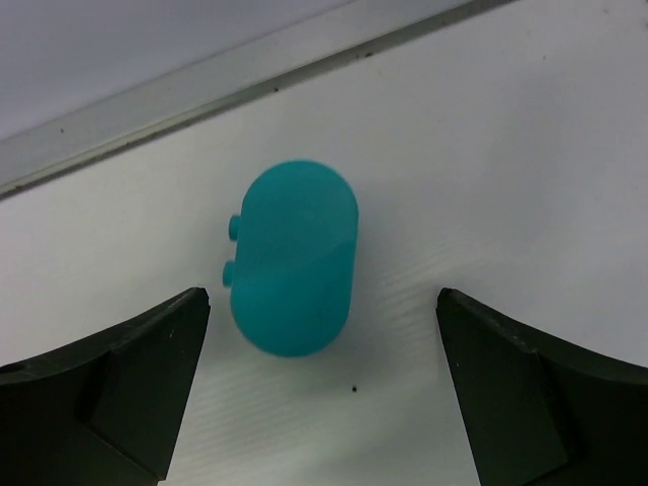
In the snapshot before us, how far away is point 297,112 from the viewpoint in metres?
0.165

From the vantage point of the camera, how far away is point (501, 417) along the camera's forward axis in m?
0.095

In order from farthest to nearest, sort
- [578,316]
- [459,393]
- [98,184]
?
[98,184] > [578,316] > [459,393]

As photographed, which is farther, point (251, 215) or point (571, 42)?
point (571, 42)

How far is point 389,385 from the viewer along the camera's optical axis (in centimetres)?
15.0

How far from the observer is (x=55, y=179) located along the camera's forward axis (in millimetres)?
174

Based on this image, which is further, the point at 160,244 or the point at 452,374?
the point at 160,244

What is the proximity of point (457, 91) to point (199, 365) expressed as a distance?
0.149 metres

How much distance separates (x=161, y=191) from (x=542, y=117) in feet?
0.512

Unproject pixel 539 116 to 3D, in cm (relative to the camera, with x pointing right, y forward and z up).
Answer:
(8.6, 15.5, 4.9)

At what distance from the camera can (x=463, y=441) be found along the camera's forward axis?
0.477 feet

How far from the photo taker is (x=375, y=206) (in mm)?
157

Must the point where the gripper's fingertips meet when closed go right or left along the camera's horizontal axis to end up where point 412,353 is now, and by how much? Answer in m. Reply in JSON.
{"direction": "right", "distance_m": 0.035}

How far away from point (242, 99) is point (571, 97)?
0.438 feet

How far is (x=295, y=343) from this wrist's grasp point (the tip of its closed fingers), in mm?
29

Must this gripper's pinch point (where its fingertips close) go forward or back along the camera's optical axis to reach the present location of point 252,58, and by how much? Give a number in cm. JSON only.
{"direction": "forward", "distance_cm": 2.8}

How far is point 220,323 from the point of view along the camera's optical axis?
0.157 m

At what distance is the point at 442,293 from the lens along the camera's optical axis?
0.479 ft

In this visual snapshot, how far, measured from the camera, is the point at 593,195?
0.150m

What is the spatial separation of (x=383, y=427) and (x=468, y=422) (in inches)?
1.58

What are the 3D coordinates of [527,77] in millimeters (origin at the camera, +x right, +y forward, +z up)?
(82, 157, 65)

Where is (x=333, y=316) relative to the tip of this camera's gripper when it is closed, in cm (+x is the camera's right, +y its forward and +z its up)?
(0.4, -2.5, -0.2)

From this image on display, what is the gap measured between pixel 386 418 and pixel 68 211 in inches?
6.11

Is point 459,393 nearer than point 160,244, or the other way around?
point 459,393

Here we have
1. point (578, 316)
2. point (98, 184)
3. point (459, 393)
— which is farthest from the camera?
point (98, 184)

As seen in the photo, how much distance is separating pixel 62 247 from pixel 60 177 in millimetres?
33

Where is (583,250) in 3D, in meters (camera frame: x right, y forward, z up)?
(0.099, 0.149, -0.003)
